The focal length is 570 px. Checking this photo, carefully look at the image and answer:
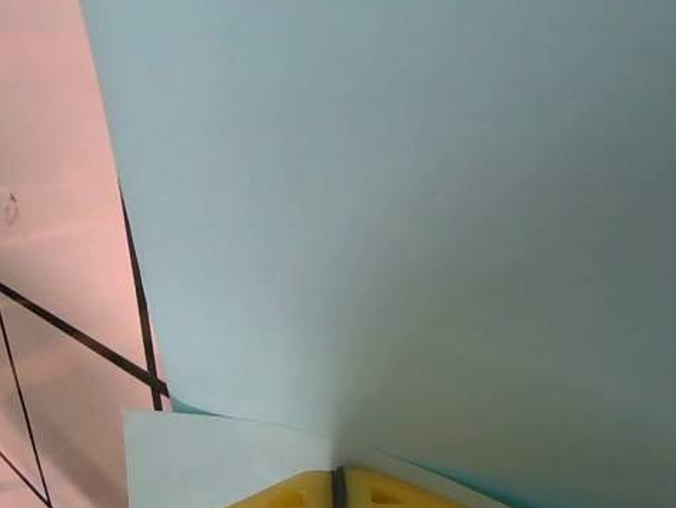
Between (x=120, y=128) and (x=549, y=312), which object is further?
(x=120, y=128)

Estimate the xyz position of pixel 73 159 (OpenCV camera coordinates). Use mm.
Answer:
(-58, -21, 125)

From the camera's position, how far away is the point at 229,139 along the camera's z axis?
0.088m

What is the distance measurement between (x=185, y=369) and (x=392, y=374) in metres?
0.055

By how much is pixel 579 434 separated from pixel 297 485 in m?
0.040

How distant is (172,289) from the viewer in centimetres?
11.2

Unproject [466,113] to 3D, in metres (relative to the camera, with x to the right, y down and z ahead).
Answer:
(0.014, -0.015, 0.062)

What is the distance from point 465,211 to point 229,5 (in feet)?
0.148

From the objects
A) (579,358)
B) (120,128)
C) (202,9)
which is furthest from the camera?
(120,128)

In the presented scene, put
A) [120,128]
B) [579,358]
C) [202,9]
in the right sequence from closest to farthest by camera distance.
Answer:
[579,358], [202,9], [120,128]

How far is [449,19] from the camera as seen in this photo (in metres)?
0.061

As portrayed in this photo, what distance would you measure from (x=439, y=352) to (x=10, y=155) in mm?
130

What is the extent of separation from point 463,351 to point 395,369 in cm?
1.2

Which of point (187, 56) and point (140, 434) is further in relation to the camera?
point (140, 434)

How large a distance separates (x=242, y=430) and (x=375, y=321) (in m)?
0.044

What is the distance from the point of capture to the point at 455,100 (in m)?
0.062

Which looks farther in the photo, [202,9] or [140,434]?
[140,434]

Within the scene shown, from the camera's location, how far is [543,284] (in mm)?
61

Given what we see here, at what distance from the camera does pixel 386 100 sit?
0.068 metres

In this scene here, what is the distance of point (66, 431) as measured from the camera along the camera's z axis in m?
0.181

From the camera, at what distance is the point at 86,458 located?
0.176 meters

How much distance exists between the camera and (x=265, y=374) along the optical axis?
98mm

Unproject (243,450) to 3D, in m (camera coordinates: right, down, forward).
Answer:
(-0.018, 0.038, 0.107)
